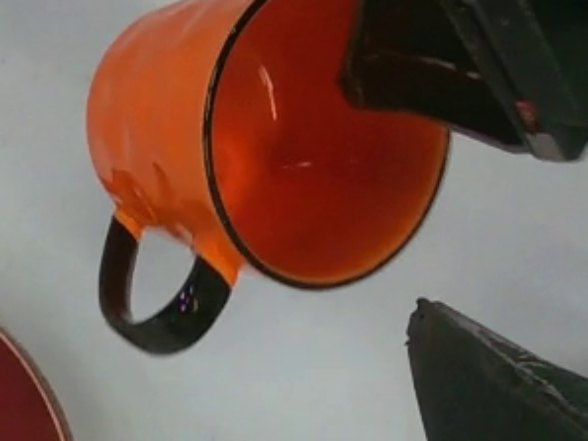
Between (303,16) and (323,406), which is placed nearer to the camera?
(303,16)

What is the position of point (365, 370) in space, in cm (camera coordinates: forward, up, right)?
(43.8, -8.4, 3.8)

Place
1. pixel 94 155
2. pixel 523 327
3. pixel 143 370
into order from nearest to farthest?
pixel 94 155 < pixel 523 327 < pixel 143 370

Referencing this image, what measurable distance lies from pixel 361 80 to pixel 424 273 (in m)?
0.219

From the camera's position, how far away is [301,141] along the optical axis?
0.278 m

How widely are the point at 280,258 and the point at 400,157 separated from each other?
0.166 feet

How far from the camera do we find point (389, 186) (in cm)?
24.9

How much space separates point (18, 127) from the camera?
487mm

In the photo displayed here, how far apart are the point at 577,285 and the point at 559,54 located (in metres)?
0.287

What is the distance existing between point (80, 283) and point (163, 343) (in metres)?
0.275

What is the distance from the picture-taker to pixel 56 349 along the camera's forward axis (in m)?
0.471

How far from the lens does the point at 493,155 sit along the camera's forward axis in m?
0.434

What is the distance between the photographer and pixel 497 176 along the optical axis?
0.433m

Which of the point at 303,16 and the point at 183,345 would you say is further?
the point at 303,16

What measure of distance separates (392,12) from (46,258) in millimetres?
337

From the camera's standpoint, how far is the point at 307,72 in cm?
26.7

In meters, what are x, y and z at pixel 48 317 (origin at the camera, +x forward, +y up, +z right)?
(0.474, -0.061, -0.155)

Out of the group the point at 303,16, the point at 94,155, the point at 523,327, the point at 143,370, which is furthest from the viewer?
the point at 143,370

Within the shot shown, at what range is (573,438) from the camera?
9.1cm

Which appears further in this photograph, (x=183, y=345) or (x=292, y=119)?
(x=292, y=119)

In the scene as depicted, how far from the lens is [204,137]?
191mm

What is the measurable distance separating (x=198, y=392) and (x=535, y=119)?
319mm

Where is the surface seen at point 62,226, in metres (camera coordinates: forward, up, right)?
(0.476, -0.004, -0.147)
